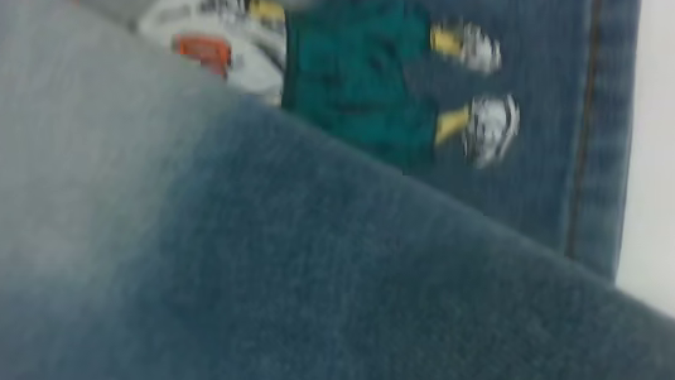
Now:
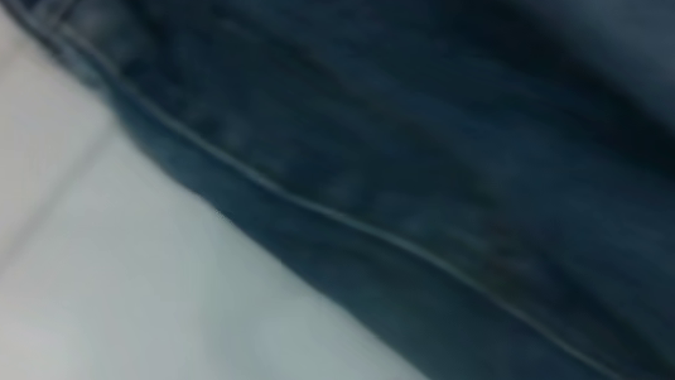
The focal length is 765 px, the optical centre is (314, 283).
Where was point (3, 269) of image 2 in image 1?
out of view
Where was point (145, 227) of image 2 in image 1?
out of view
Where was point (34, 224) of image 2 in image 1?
out of view
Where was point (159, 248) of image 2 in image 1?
out of view
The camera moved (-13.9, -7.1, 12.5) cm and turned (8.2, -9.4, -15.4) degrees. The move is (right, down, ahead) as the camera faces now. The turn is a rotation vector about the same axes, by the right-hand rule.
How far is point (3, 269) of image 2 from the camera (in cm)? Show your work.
Match in image 1: out of view, so can't triangulate
Estimated depth ≈ 25.6 cm
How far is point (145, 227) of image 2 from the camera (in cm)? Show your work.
Match in image 1: out of view, so can't triangulate
Estimated depth ≈ 24.8 cm
